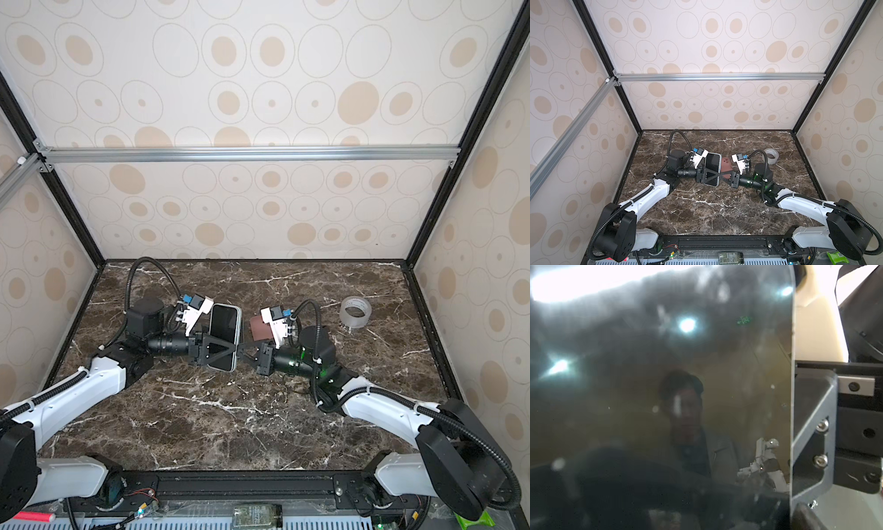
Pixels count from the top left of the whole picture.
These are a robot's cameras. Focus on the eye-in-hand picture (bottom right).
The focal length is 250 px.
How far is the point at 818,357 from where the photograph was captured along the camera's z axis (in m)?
0.15

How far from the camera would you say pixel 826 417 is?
13.1cm

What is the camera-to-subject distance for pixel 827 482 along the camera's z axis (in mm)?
147

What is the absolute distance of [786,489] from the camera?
8.3cm

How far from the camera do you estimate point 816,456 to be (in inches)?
5.49

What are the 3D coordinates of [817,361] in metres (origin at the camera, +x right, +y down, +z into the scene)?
(0.069, -0.021, 0.153)

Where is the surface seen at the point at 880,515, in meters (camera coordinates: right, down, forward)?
(0.487, 0.306, 0.718)

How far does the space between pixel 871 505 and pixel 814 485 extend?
2.459 ft

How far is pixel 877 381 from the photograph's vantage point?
134mm

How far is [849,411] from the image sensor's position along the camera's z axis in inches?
5.59

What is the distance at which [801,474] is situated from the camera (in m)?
0.14

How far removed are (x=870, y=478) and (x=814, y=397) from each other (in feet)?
0.20

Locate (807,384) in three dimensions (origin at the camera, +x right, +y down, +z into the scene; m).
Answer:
(0.054, -0.007, 0.132)

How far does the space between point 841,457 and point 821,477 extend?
0.02m

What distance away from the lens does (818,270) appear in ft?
0.34
